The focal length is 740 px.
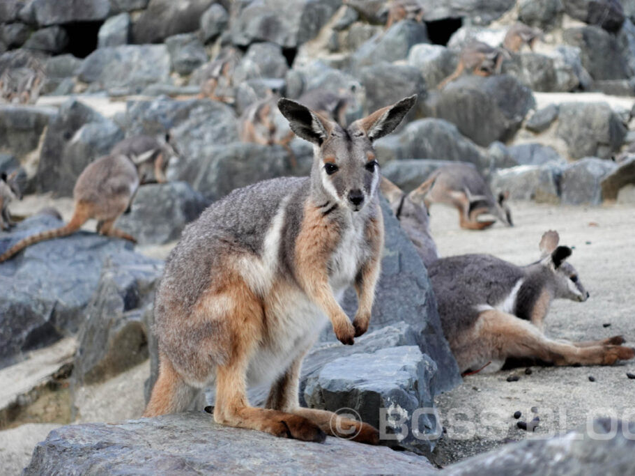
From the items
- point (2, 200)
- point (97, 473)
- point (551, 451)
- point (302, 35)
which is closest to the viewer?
point (551, 451)

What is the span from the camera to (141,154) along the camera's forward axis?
11702 mm

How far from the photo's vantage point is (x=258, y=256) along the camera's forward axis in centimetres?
343

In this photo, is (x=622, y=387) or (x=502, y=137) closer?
(x=622, y=387)

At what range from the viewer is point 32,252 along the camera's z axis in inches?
357

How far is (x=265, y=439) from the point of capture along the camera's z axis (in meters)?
3.11

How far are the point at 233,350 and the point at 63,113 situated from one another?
15.2 m

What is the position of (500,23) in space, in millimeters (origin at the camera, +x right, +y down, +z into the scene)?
(5833, -6830, 23658)

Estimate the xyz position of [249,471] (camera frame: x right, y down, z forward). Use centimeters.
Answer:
(-25, 85, 271)

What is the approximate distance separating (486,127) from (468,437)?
14.5 meters

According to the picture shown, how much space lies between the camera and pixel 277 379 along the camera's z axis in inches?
145

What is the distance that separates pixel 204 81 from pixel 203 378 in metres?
17.1

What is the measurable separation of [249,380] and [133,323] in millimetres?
3866

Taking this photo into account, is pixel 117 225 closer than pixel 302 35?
Yes

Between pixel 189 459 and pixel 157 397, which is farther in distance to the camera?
pixel 157 397

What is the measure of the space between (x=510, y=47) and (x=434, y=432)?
1904 cm

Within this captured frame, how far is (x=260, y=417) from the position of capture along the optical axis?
3.26 metres

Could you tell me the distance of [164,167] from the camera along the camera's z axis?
12.6 meters

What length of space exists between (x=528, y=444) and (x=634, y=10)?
27569 mm

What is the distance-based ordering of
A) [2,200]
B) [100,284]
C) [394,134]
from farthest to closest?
[394,134], [2,200], [100,284]

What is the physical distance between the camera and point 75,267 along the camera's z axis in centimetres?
908

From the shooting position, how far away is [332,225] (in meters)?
3.40

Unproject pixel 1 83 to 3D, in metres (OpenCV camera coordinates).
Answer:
(-8.90, -4.36, 20.99)
